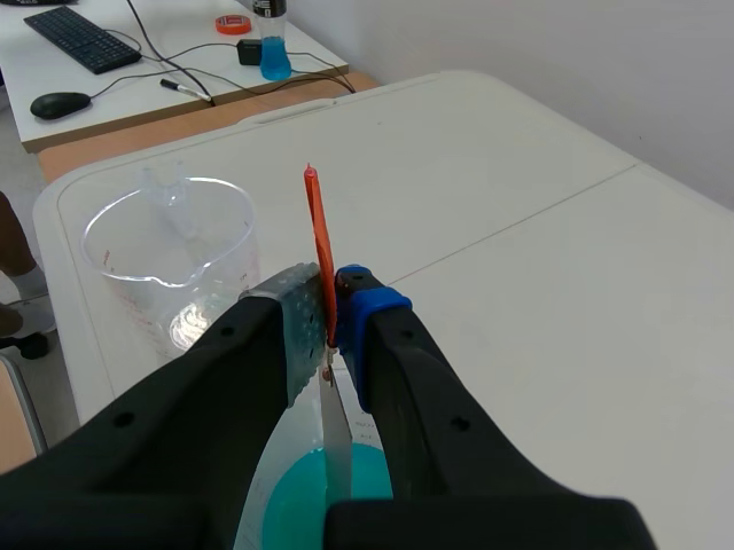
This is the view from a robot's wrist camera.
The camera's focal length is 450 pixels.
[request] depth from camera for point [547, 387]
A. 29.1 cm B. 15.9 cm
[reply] A
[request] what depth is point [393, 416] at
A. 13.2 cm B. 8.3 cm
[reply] B
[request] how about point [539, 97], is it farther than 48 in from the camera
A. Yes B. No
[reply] B
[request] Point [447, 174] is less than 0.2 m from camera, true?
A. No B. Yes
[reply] A
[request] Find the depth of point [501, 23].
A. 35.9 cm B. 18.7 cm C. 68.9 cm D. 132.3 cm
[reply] C
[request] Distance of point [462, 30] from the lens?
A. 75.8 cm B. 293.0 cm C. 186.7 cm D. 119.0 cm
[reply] A
